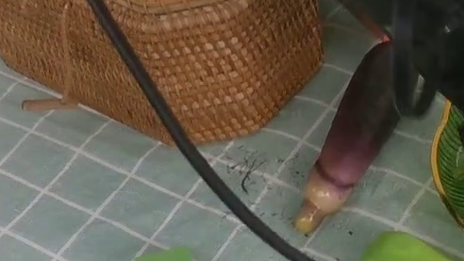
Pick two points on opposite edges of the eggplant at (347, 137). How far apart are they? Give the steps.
Real size ≈ 3.6 cm
Edge pixels: (329, 130), (379, 151)
Apparent size = √((379 − 329)² + (151 − 130)²) = 54 px
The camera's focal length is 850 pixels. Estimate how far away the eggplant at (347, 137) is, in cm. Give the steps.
Distance from the camera = focal length × real size / apparent size = 850 × 3.6 / 54 = 56.7 cm
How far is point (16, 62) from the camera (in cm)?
68.9
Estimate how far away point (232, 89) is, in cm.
58.5
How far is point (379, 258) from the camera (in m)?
0.49
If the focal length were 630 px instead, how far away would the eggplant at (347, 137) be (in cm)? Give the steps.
Distance from the camera = focal length × real size / apparent size = 630 × 3.6 / 54 = 42.0 cm
